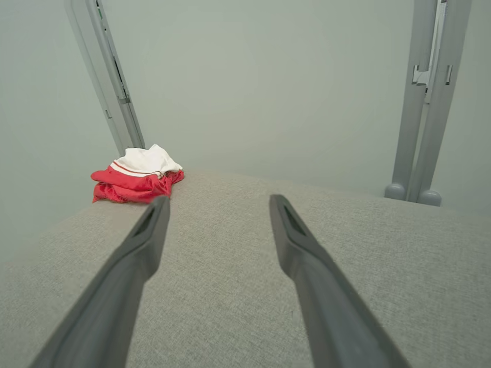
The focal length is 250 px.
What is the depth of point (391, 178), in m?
0.598
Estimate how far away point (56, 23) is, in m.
0.861
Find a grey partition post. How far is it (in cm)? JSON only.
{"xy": [396, 189], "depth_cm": 59.3}
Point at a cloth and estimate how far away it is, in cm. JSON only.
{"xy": [139, 178], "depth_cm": 49.2}
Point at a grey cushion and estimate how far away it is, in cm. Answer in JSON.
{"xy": [437, 265], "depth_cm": 23.2}
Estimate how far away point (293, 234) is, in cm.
8.8
